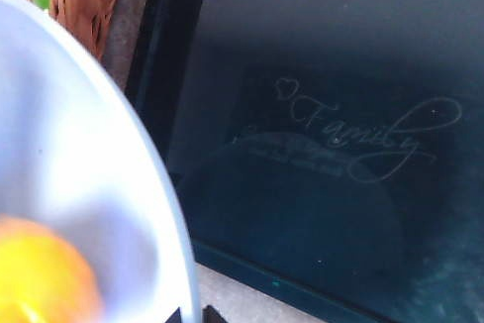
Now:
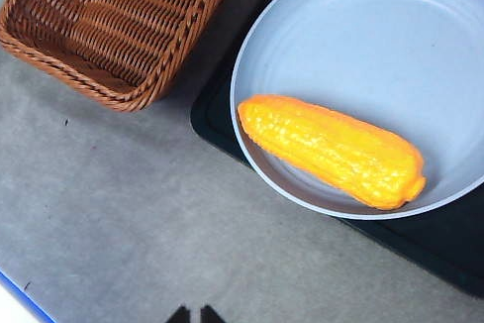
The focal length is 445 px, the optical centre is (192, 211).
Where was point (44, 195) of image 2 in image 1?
out of view
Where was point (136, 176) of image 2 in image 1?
hidden
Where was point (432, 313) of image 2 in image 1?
out of view
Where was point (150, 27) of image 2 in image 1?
hidden
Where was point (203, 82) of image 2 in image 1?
hidden
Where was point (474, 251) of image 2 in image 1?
out of view
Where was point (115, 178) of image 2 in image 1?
hidden
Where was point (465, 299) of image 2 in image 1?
out of view
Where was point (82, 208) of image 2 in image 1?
out of view
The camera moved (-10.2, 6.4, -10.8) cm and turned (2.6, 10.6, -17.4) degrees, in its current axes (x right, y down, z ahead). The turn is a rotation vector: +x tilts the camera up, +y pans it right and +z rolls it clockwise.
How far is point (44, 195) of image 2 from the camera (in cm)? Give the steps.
Same point in image 1: out of view, so can't triangulate
Depth ≈ 42.7 cm
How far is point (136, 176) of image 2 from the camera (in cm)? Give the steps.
Same point in image 1: hidden, so can't triangulate
Depth ≈ 39.4 cm
